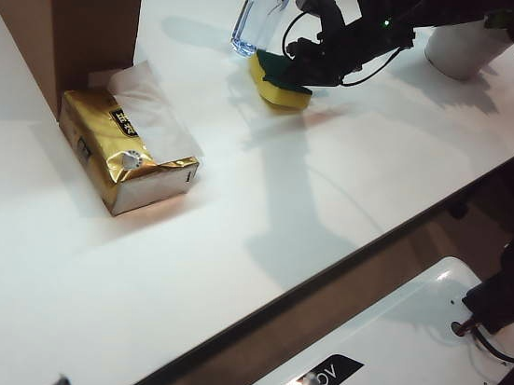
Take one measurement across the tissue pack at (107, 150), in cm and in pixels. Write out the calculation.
Real size ≈ 15.0 cm
Edge pixels: (60, 114), (169, 197)
Size in the image = √((169 - 60)² + (197 - 114)²) = 137 px
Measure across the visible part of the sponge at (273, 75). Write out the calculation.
Real size ≈ 10.6 cm
Edge pixels: (256, 51), (296, 108)
Size in the image = √((296 - 256)² + (108 - 51)²) = 70 px
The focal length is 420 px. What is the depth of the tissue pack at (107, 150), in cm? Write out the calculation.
Distance = focal length × real size / size in the image = 420 × 15.0 / 137 = 46.0 cm
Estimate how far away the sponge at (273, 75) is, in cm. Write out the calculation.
Distance = focal length × real size / size in the image = 420 × 10.6 / 70 = 63.6 cm
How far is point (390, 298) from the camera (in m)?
0.53
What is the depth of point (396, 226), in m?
0.60
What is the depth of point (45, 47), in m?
0.44
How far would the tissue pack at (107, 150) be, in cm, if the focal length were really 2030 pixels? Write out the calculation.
Distance = focal length × real size / size in the image = 2030 × 15.0 / 137 = 222.3 cm
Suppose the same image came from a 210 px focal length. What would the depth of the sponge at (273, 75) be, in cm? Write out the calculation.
Distance = focal length × real size / size in the image = 210 × 10.6 / 70 = 31.8 cm
